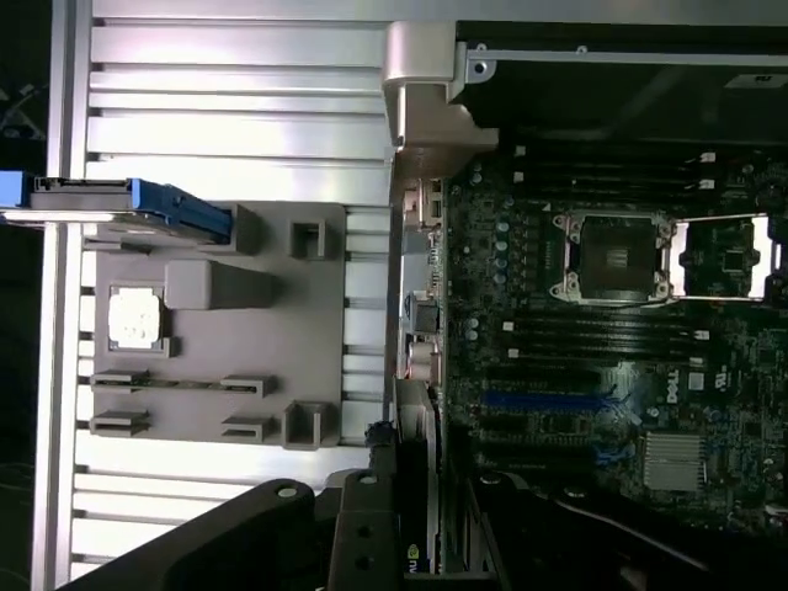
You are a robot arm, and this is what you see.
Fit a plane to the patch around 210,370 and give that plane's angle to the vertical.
89°
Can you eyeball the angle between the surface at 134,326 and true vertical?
88°
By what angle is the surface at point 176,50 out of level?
0°
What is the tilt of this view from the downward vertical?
4°
